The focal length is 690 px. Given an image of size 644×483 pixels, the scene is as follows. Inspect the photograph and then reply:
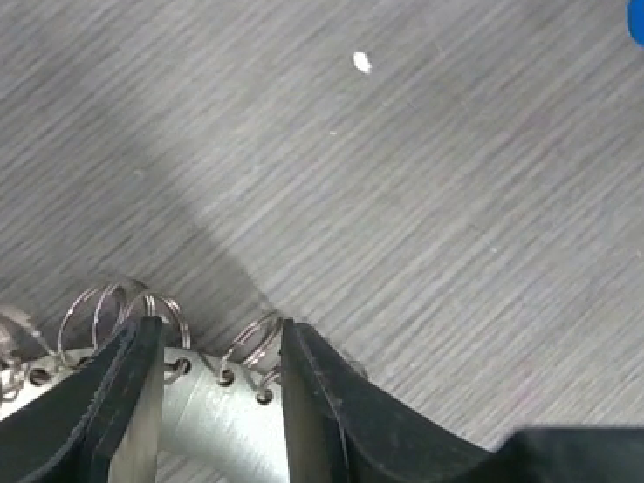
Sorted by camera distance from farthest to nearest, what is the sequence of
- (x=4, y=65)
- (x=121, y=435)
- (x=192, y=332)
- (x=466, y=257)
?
(x=466, y=257)
(x=192, y=332)
(x=4, y=65)
(x=121, y=435)

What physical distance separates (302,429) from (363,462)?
3.6cm

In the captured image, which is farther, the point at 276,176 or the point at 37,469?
the point at 276,176

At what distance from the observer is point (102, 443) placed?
0.079 meters

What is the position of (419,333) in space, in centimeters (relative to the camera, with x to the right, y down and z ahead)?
(2.6, 2.5, 19.2)

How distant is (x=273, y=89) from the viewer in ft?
0.547

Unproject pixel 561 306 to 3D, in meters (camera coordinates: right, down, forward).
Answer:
(0.068, 0.019, 0.206)

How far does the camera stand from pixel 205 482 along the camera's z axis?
0.177 meters

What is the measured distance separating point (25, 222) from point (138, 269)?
2.9 centimetres

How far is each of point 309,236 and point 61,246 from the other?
0.201ft

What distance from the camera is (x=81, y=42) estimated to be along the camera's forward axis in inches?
5.89

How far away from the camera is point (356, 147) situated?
17.7 centimetres

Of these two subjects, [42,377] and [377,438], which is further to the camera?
[42,377]

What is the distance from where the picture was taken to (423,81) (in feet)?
0.590

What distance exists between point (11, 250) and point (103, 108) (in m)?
0.039

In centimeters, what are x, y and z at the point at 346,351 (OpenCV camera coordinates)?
(0.6, 2.9, 18.4)

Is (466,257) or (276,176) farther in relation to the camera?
(466,257)

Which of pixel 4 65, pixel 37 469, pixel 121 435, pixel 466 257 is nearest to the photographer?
pixel 37 469

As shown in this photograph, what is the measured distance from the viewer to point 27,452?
0.073 m

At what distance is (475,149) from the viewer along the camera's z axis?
0.617 feet

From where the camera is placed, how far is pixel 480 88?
18.6 cm

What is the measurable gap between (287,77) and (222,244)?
0.044 m

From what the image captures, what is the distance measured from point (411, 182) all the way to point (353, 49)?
0.122ft
